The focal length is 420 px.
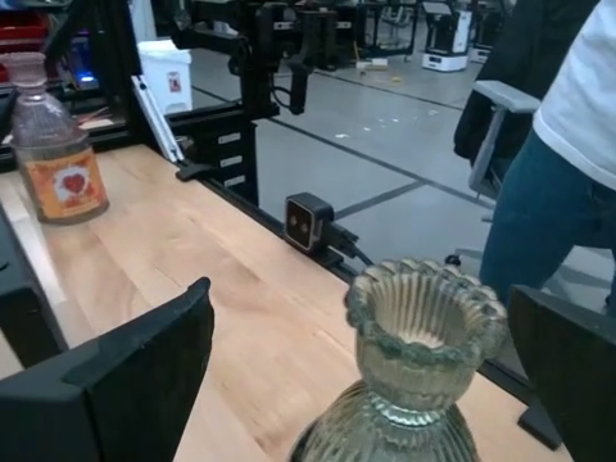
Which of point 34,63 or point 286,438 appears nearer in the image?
point 286,438

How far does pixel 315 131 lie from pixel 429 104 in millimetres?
1452

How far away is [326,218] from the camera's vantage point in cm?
39.6

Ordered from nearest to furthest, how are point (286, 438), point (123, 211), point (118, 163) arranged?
point (286, 438) → point (123, 211) → point (118, 163)

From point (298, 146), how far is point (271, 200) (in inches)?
34.61

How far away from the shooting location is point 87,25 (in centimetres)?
63.8

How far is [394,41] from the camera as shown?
19.019 feet

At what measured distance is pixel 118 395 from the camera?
0.066 meters

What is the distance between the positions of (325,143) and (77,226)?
2729 mm

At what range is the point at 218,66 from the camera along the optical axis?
15.644ft

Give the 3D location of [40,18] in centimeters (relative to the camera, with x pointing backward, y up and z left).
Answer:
(-359.8, 178.8, 224.9)

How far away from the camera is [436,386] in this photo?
91mm

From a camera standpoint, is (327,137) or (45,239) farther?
(327,137)

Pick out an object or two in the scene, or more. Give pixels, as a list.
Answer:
- green glass holder [408, 353]

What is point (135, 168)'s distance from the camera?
2.017 feet

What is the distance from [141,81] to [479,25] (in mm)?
6051

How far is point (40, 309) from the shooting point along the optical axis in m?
0.172

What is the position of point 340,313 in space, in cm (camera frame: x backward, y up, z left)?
(-35.0, -7.0, -2.8)
